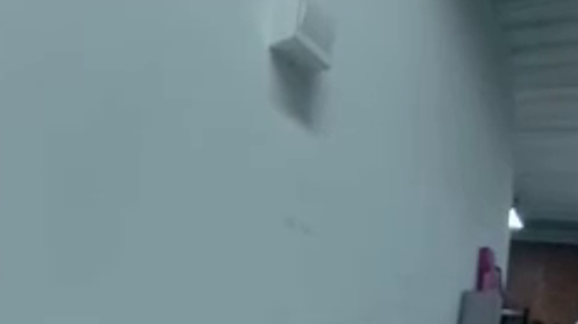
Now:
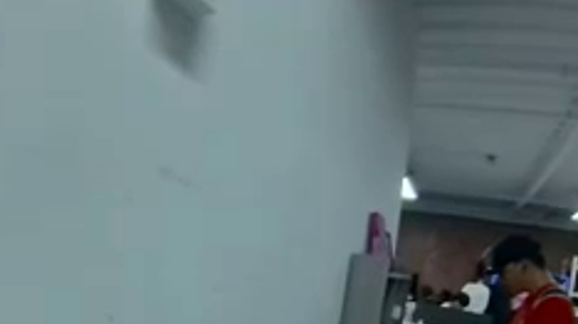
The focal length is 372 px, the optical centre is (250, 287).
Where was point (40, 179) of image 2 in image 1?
[185, 232]
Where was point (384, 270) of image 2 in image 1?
[496, 308]
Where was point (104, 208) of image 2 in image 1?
[239, 258]
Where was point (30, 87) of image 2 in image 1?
[174, 150]
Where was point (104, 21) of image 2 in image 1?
[233, 84]
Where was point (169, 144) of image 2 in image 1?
[293, 195]
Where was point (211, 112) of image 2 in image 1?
[329, 162]
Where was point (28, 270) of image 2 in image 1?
[173, 315]
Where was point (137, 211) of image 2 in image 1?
[266, 259]
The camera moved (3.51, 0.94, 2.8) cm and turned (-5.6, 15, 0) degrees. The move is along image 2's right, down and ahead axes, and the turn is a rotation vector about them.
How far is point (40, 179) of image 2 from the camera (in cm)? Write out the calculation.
In image 1: (185, 232)
Lens distortion: too large to triangulate
Depth ≈ 33.1 cm
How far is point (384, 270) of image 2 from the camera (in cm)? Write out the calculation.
In image 1: (496, 308)
Lens distortion: too large to triangulate
Depth ≈ 125.1 cm
